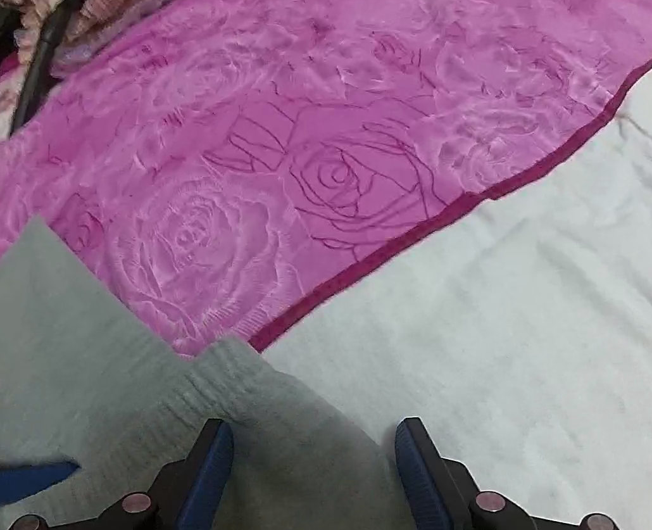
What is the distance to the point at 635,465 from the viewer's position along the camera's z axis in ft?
0.31

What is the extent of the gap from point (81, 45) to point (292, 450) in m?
0.48

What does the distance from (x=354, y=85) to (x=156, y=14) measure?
288 millimetres

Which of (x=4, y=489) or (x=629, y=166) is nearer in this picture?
(x=4, y=489)

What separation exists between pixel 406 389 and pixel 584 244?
0.347ft

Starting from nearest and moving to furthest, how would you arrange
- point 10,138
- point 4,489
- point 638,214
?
1. point 4,489
2. point 638,214
3. point 10,138

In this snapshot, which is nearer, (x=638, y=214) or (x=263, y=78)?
(x=638, y=214)

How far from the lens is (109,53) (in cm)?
30.5

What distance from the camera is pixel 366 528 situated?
97 mm

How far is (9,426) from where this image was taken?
13.1 cm

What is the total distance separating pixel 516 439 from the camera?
11.0 centimetres

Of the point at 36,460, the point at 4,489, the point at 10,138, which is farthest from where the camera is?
the point at 10,138

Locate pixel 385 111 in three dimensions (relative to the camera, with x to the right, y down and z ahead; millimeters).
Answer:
(33, -88, 208)

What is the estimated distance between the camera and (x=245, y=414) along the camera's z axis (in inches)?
4.67

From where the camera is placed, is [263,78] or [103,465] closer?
[103,465]

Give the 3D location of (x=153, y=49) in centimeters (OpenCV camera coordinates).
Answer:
(-15.5, -20.8, 29.9)

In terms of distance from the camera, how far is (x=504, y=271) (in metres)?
0.14

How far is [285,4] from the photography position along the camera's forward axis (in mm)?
307

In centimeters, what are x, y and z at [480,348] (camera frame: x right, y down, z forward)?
(5.5, 2.8, 12.8)

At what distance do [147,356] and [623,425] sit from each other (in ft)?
0.61

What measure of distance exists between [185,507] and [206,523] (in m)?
0.01

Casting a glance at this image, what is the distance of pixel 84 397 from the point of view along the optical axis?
132mm

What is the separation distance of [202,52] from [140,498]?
0.32 meters
